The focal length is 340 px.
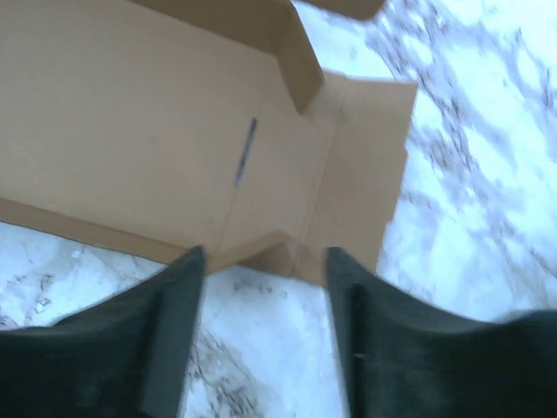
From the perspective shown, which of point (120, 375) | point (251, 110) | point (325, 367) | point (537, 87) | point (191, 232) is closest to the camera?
point (120, 375)

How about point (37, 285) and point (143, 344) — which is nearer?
point (143, 344)

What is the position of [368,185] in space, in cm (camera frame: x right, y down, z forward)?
(7.6, -2.2, 29.6)

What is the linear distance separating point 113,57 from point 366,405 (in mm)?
347

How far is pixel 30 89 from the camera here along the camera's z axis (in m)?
0.305

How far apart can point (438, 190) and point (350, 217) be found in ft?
0.273

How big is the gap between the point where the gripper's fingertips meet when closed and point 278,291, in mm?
128

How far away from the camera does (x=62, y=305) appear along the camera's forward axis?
0.853 ft

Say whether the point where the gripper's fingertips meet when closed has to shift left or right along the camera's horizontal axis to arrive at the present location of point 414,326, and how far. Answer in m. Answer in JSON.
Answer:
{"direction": "right", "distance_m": 0.031}

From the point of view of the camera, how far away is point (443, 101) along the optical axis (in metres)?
0.322

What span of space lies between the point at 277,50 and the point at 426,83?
5.76 inches

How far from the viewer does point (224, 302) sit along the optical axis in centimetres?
26.5

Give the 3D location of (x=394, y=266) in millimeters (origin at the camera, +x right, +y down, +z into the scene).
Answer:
(93, 45, 278)

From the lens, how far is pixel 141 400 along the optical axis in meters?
0.078

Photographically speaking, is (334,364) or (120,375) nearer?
(120,375)

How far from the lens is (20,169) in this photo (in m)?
0.282

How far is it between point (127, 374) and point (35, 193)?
0.268 metres

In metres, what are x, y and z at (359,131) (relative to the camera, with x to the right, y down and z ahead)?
(0.071, -0.071, 0.309)

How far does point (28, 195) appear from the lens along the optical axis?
27.4 cm

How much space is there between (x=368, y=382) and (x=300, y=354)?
188 mm

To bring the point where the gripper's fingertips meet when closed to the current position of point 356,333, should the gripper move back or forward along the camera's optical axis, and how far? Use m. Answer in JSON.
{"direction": "back", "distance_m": 0.056}

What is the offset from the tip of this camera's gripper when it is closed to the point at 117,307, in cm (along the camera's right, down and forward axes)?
(-3.2, 0.5, -6.7)

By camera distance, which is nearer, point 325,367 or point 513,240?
point 325,367

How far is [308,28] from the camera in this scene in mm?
339

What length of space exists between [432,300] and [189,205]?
0.211 meters

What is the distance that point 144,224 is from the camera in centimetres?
27.3

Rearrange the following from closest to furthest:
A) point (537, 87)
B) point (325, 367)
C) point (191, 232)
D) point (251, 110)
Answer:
point (325, 367) < point (191, 232) < point (251, 110) < point (537, 87)
